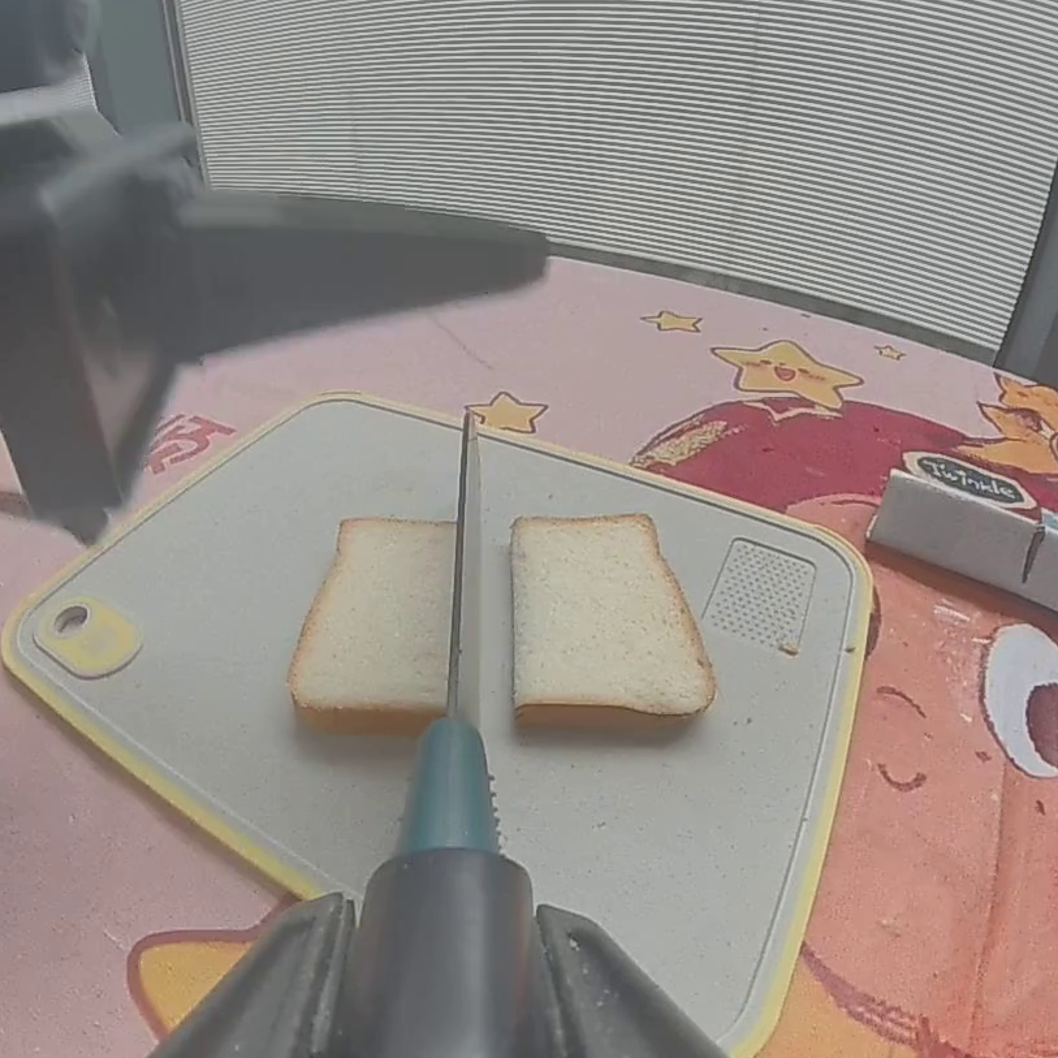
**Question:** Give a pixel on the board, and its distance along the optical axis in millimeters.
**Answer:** [682, 841], 156 millimetres

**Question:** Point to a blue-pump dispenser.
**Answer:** I don't see a blue-pump dispenser.

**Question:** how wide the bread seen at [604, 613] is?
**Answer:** Best guess: 55 millimetres.

